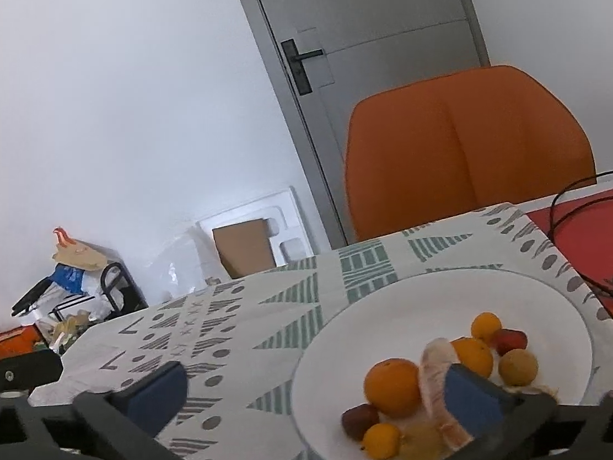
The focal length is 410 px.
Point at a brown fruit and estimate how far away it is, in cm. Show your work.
Position in the image: (358, 419)
Edge pixels: (346, 433), (372, 405)
Size in pixels = sqrt((372 - 346)^2 + (433 - 405)^2) = 38 px
Actual size ≈ 2.5 cm
Depth = focal length * actual size / size in pixels = 410 * 2.5 / 38 = 27.0 cm
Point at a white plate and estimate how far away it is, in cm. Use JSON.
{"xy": [394, 322], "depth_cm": 33.2}
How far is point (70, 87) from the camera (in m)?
1.517
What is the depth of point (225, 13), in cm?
140.1
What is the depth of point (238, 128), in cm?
162.0
